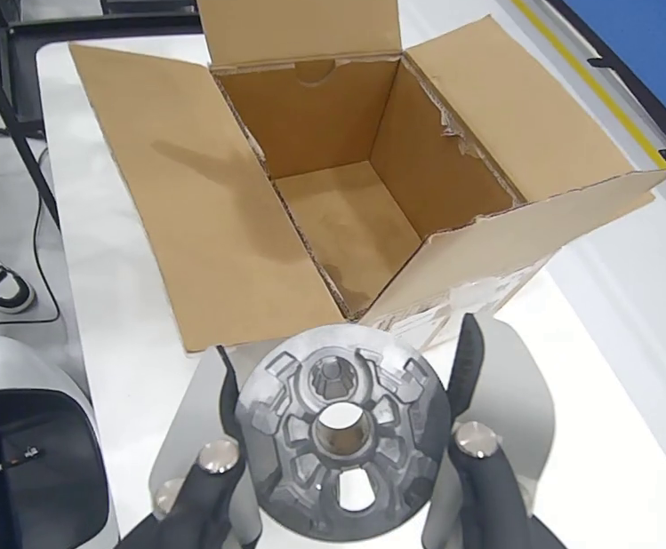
the surface at (284, 386) z distance from camera: 11.7 cm
the surface at (20, 314) z distance from camera: 113.7 cm
the surface at (159, 177) z distance from camera: 32.1 cm
the surface at (130, 4) z distance from camera: 178.7 cm
the surface at (563, 27) z distance from camera: 263.4 cm
the surface at (645, 211) z distance from camera: 184.1 cm
the surface at (27, 317) depth value: 113.8 cm
